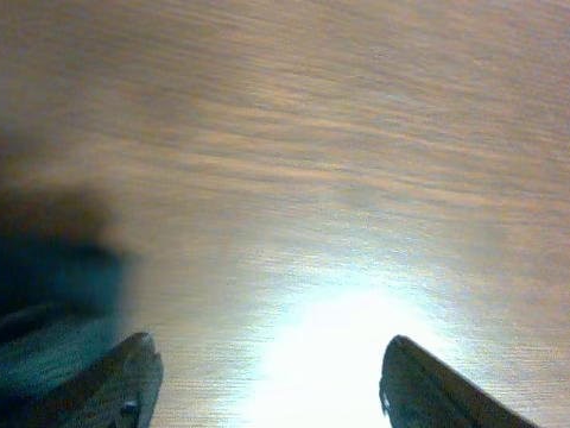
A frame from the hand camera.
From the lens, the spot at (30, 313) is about 142 mm away.
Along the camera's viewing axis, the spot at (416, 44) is 172 mm out.
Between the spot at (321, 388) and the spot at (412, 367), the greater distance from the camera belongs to the spot at (321, 388).
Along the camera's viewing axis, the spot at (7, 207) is 140 mm out.
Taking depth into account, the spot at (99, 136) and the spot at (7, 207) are 43 mm apart.
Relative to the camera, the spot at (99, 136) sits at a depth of 145 mm.
